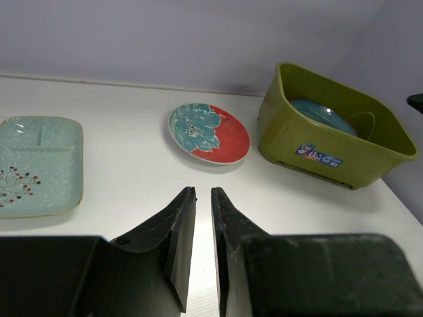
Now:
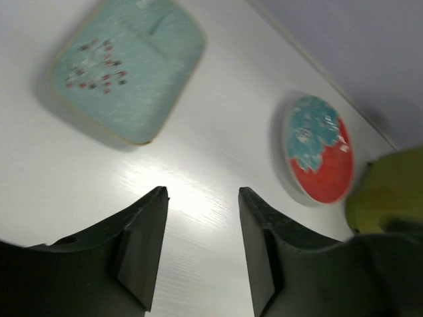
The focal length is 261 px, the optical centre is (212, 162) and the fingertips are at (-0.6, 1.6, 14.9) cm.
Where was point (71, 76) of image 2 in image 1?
[0, 199]
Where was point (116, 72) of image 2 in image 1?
[30, 179]
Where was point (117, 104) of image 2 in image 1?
[44, 196]
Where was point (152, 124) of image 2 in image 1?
[76, 191]
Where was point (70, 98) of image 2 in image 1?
[7, 211]
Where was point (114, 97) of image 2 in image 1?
[39, 194]
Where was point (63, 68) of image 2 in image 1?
out of view
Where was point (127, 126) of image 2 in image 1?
[59, 204]
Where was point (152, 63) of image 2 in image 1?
[52, 159]
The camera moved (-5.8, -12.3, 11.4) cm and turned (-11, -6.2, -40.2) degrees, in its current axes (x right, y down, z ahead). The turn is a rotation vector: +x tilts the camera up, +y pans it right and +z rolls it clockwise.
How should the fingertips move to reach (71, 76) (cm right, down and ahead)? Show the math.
Same point in image 1: (0, 199)
Lens distortion: small
With the camera's turn undone = (0, 199) rotated by (11, 6.2, 40.2) degrees = (75, 21)
Disparity in y = 21 - 76 = -55 px
Pixels from centre = 21 - 162 = -141 px
Depth = (focal length · move down - pixels from centre · move ahead) / disparity = (261 · (-12.3) - (-141) · 11.4) / (-55) = (-3210.3 - (-1607.4)) / (-55) = -1602.9 / (-55) = 29.1 cm
Right of the camera ≈ -15.9 cm
Down from the camera ≈ -9.8 cm
Offset = (right, down, depth) - fingertips = (-15.9, -9.8, 29.1) - (-0.6, 1.6, 14.9) = (-15.3, -11.4, 14.2) cm
Between the fingers? no
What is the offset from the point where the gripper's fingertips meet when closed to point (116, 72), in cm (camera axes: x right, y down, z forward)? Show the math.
Same point in image 1: (30, 179)
Lens distortion: small
With the camera's turn undone = (30, 179) rotated by (11, 6.2, 40.2) degrees = (107, 22)
Disparity in y = 22 - 72 = -50 px
Pixels from centre = 22 - 162 = -140 px
Depth = (focal length · move down - pixels from centre · move ahead) / disparity = (261 · (-12.3) - (-140) · 11.4) / (-50) = (-3210.3 - (-1596)) / (-50) = -1614.3 / (-50) = 32.3 cm
Right of the camera ≈ -12.0 cm
Down from the camera ≈ -11.2 cm
Offset = (right, down, depth) - fingertips = (-12.0, -11.2, 32.3) - (-0.6, 1.6, 14.9) = (-11.4, -12.8, 17.4) cm
Between the fingers? no
